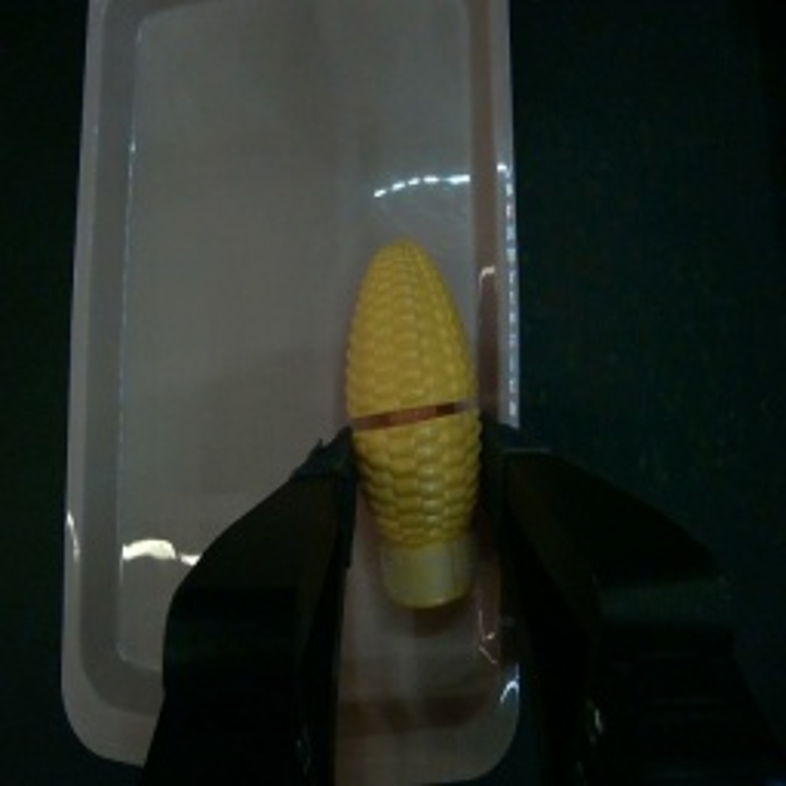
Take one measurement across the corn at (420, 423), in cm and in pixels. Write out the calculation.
Physical size: about 3.4 cm
Edges: (355, 428), (478, 419)
Size in pixels = sqrt((478 - 355)^2 + (428 - 419)^2) = 123 px
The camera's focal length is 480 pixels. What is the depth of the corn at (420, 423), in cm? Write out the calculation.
Distance = focal length * physical size / size in pixels = 480 * 3.4 / 123 = 13.3 cm
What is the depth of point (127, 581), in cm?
15.5
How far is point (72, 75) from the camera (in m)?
0.177
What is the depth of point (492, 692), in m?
0.145
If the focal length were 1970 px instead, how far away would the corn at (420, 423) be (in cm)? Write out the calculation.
Distance = focal length * physical size / size in pixels = 1970 * 3.4 / 123 = 54.5 cm
